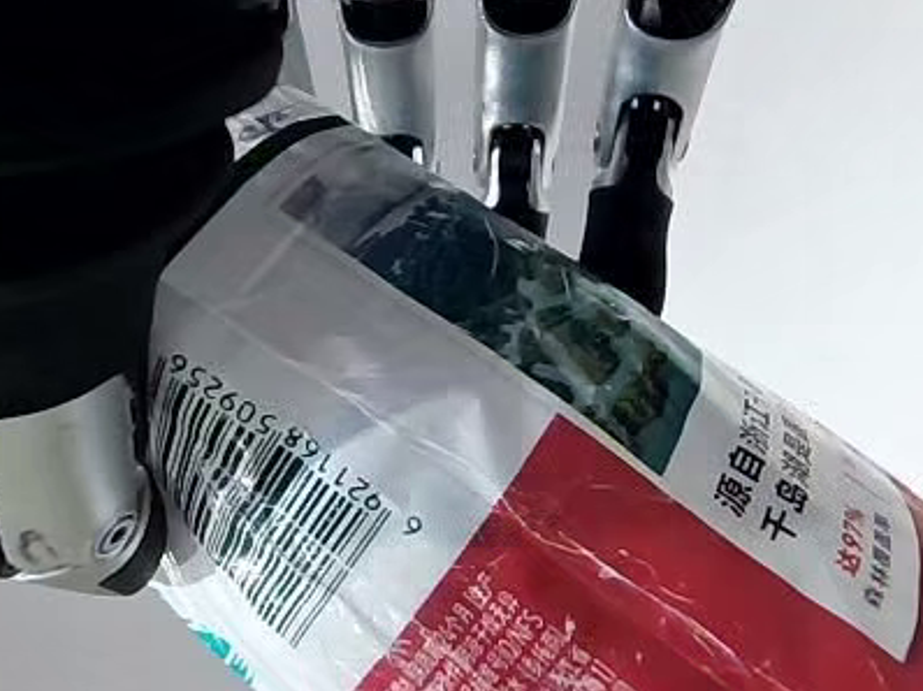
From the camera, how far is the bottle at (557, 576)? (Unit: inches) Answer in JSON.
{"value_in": 2.9}
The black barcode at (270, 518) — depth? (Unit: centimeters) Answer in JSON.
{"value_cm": 7.9}
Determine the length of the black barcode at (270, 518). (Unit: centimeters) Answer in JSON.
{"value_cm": 2.9}
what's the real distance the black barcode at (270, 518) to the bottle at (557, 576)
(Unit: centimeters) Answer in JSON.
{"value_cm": 3.2}
